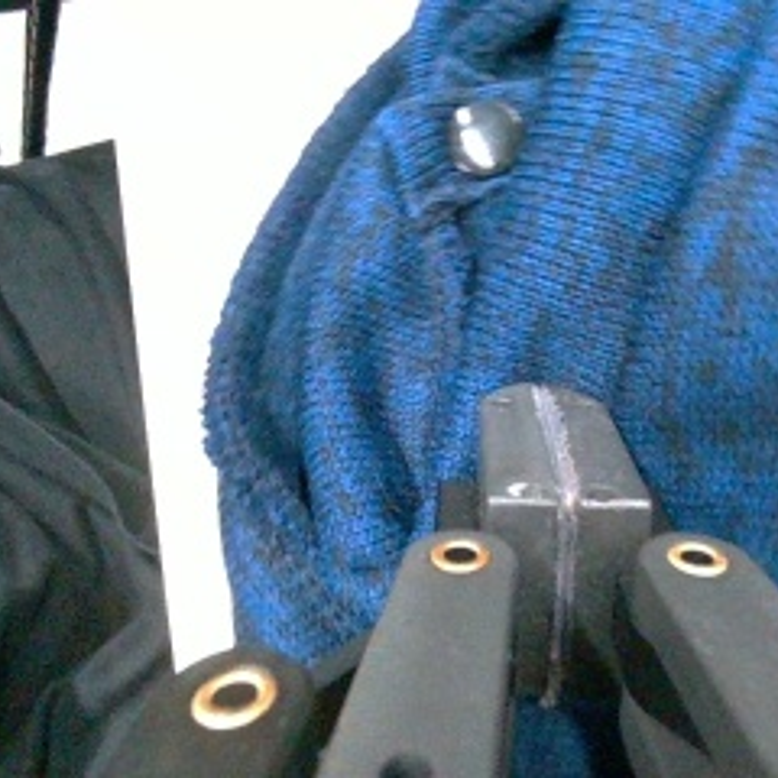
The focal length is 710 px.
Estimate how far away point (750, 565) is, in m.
0.07
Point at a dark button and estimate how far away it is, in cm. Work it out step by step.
Location: (487, 137)
Edge pixels: (448, 139), (520, 139)
Span in pixels = 520 - 448 = 72 px
True span ≈ 1.4 cm
Distance = focal length * true span / span in pixels = 710 * 1.4 / 72 = 13.8 cm
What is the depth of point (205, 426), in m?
0.13
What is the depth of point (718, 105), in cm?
12.2
